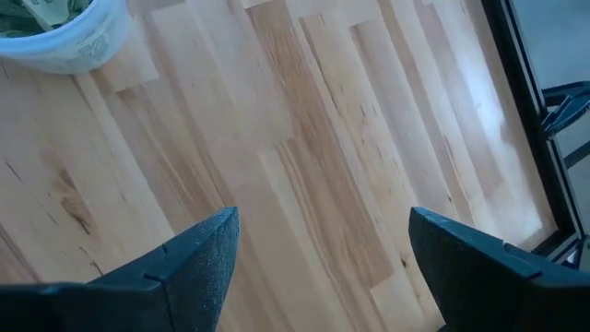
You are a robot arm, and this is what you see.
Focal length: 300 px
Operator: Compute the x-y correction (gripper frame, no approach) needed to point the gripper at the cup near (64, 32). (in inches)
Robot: left: 4.9 in and up: 2.6 in
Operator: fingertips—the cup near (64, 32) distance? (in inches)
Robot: ~6.0 in
